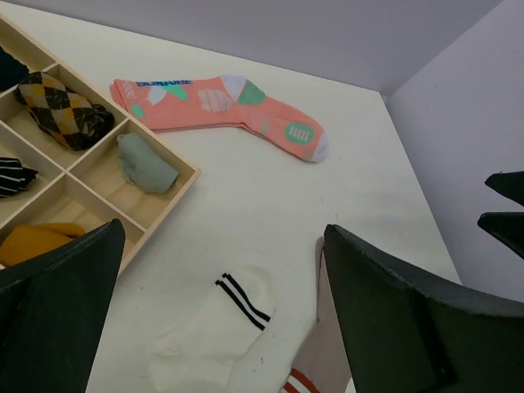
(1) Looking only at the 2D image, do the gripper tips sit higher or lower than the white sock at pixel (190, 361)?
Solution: higher
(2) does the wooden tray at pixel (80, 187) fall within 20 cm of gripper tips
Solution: nope
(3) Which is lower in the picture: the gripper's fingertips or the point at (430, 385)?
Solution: the point at (430, 385)
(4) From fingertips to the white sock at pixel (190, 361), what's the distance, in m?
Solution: 0.301
